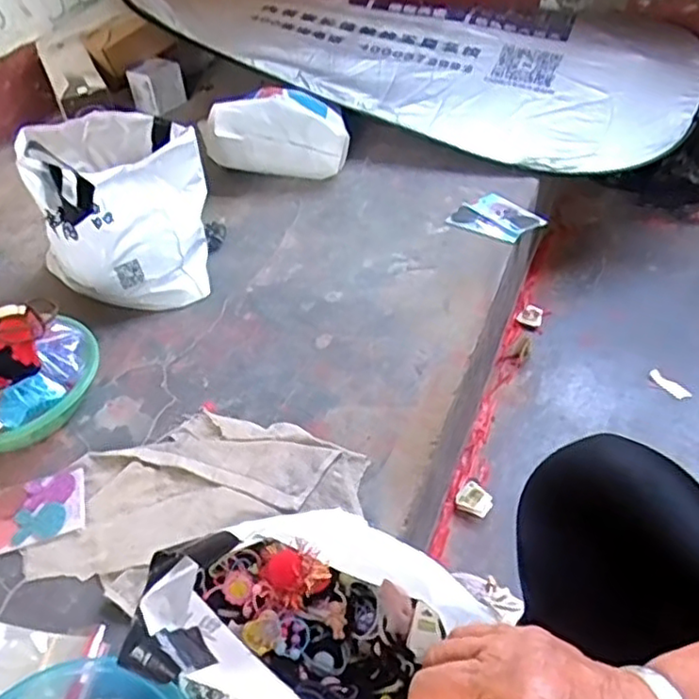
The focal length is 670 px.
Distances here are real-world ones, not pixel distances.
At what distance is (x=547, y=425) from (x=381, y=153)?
2.449 ft

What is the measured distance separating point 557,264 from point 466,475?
2.362 feet

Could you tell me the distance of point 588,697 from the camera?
274 mm

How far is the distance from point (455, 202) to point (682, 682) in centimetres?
112.3

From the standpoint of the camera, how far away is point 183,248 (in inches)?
44.60

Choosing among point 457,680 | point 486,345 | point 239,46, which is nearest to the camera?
point 457,680

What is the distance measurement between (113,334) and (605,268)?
103.7cm

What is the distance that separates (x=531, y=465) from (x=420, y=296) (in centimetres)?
32.4

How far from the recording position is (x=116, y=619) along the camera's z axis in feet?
2.295

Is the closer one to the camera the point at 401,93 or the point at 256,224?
the point at 256,224

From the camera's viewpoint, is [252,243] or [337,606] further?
[252,243]

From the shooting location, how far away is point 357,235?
1.266 m

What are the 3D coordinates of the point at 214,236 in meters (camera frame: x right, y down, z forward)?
(-0.249, -0.207, 1.236)

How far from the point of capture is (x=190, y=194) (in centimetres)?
118.4

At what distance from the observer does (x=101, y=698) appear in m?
0.609

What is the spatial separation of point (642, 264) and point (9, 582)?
1344 millimetres

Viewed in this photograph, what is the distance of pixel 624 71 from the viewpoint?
5.334 feet

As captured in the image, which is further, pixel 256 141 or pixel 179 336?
pixel 256 141

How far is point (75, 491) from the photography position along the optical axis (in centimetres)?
83.0

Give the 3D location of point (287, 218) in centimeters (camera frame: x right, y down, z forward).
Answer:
(-12.1, -25.8, 131.9)

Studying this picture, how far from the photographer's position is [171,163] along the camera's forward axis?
1.177m

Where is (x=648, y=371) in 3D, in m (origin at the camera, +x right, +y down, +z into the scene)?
(0.540, 0.040, 1.206)

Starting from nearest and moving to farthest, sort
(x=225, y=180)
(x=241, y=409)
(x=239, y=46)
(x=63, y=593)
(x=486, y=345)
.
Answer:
(x=63, y=593) → (x=241, y=409) → (x=486, y=345) → (x=225, y=180) → (x=239, y=46)
